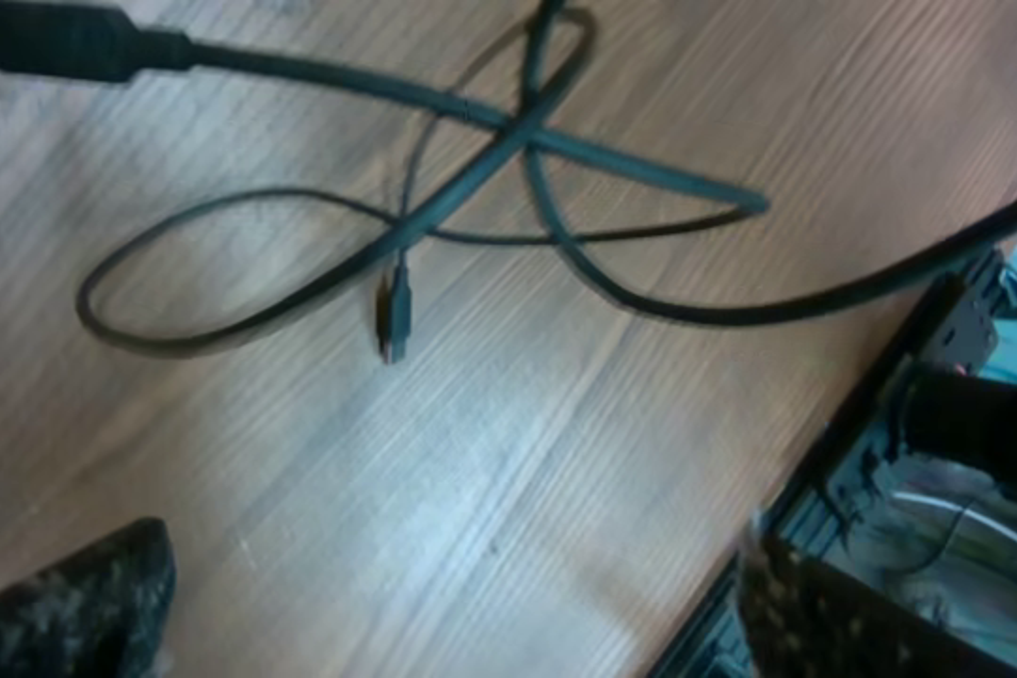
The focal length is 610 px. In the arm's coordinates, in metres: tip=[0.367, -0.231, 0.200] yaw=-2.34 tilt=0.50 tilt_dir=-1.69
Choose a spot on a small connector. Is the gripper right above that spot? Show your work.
Small connector: pixel (394, 304)
Going straight down, the gripper lands at: (283, 346)
Offset right in the image ≈ 0.053 m
Offset up in the image ≈ 0.018 m
Image right, in the arm's axes = (cos(yaw), sin(yaw)) = (cos(-2.34), sin(-2.34)) = (-0.696, -0.718)
Image up, in the arm's axes = (-sin(yaw), cos(yaw)) = (0.718, -0.696)
Move = offset right · image right + offset up · image up = 0.053 · (-0.696, -0.718) + 0.018 · (0.718, -0.696) = (-0.024, -0.051) m
Target = tip + move = (0.367, -0.231) + (-0.024, -0.051) = (0.343, -0.282) m
Length of the move = √((-0.024)² + (-0.051)²) = 0.056 m
Lined up (within 0.02 m)? 0.056 ≥ 0.02, so no
